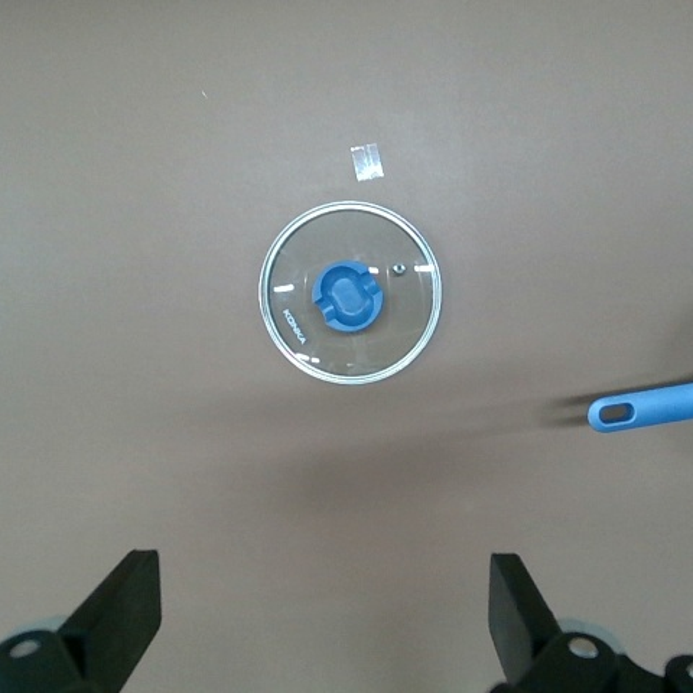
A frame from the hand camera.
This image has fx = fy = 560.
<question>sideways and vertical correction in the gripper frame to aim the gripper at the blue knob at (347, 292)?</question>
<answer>0.3 cm left / 8.6 cm up.</answer>
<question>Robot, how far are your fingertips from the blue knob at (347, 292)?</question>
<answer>33.6 cm.</answer>
